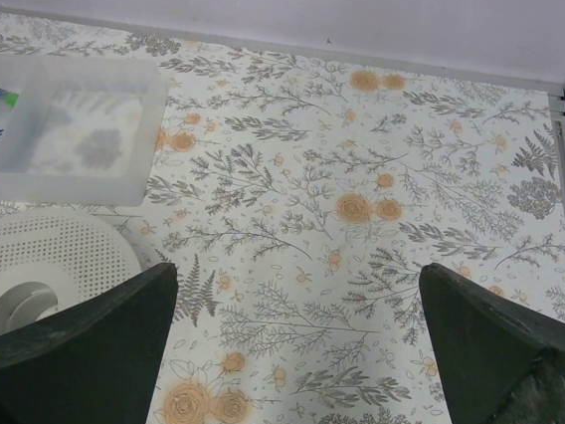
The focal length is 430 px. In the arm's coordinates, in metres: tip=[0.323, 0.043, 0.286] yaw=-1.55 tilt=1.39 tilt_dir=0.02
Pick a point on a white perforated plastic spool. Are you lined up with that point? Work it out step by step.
White perforated plastic spool: at (55, 248)
Going straight down, the gripper lands at: (293, 391)
Error right in the picture: about -0.217 m
Error up in the picture: about 0.110 m
Picture right, in the arm's axes = (cos(yaw), sin(yaw)) = (cos(-1.55), sin(-1.55)) = (0.021, -1.000)
Picture up, in the arm's axes = (-sin(yaw), cos(yaw)) = (1.000, 0.021)
Move = error right * picture right + error up * picture up = -0.217 * (0.021, -1.000) + 0.110 * (1.000, 0.021) = (0.105, 0.219) m
Target = tip + move = (0.323, 0.043) + (0.105, 0.219) = (0.428, 0.262) m
Length of the move = sqrt(0.105^2 + 0.219^2) = 0.243 m
Lined up (within 0.02 m)? 0.243 >= 0.02, so no
